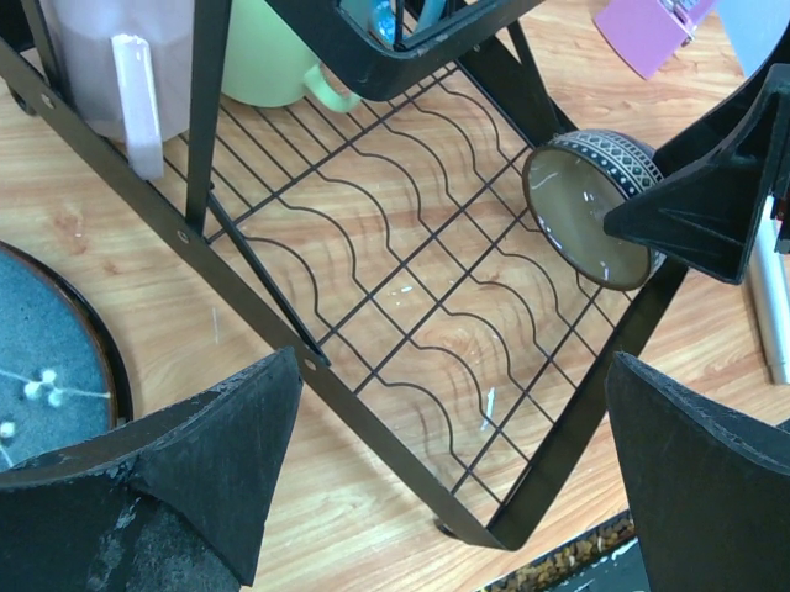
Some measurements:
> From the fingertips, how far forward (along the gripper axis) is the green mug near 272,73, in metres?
roughly 0.249 meters
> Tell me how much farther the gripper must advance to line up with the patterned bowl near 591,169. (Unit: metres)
roughly 0.199 meters
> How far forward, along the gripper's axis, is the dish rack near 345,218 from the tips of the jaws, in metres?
roughly 0.210 meters
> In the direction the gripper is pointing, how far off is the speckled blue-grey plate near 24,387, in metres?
roughly 0.039 meters
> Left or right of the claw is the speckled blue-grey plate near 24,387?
left
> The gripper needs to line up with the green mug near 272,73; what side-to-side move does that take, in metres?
left by 0.119 meters
